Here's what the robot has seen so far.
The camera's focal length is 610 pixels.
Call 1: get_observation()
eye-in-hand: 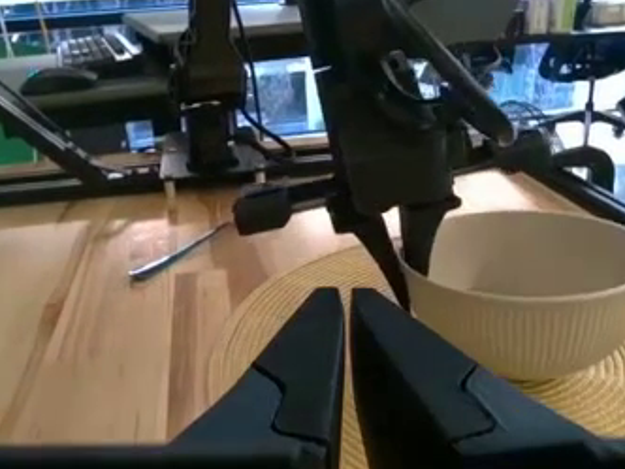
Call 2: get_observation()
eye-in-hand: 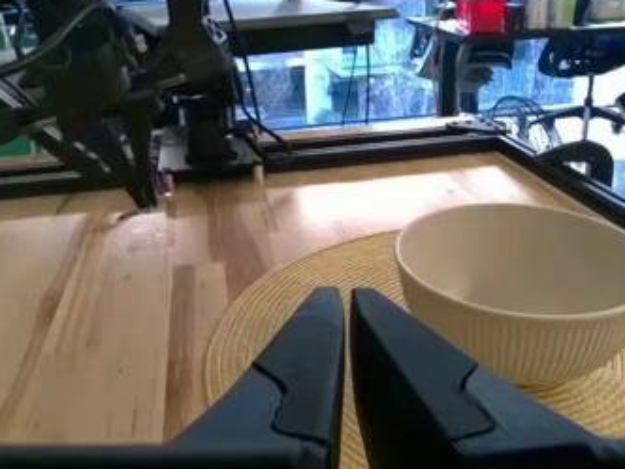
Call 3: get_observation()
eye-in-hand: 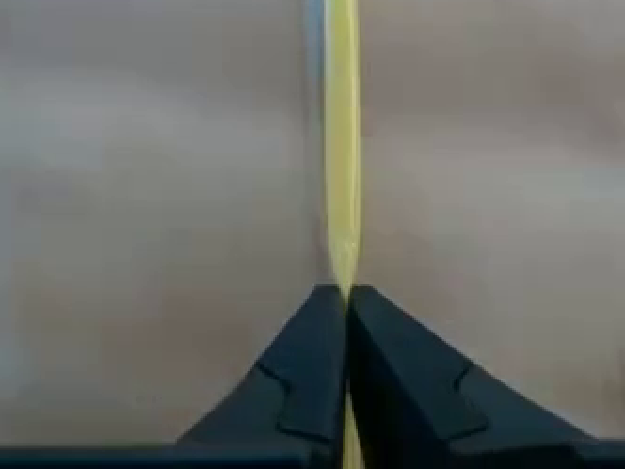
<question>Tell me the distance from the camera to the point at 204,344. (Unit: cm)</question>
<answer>~10.8 centimetres</answer>
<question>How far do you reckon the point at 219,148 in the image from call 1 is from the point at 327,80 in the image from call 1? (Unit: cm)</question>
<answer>~41.8 centimetres</answer>
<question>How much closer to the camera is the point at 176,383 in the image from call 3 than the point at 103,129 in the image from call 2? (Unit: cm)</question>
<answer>30.7 centimetres</answer>
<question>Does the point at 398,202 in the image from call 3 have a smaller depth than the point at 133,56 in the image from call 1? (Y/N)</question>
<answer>Y</answer>
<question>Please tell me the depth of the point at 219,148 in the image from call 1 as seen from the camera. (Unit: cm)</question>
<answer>~72.6 centimetres</answer>
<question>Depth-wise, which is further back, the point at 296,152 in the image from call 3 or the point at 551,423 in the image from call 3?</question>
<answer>the point at 296,152 in the image from call 3</answer>
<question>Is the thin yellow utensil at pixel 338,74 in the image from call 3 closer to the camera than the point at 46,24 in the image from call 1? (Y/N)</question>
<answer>Y</answer>
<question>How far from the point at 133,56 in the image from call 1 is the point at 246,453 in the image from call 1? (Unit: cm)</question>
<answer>~117.3 centimetres</answer>
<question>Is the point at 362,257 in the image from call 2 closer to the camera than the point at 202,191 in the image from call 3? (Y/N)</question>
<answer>N</answer>
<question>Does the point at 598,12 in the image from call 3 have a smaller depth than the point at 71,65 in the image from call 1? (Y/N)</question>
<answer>Y</answer>
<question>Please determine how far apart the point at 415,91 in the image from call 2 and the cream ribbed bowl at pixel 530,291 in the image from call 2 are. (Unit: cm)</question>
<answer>~281.8 centimetres</answer>
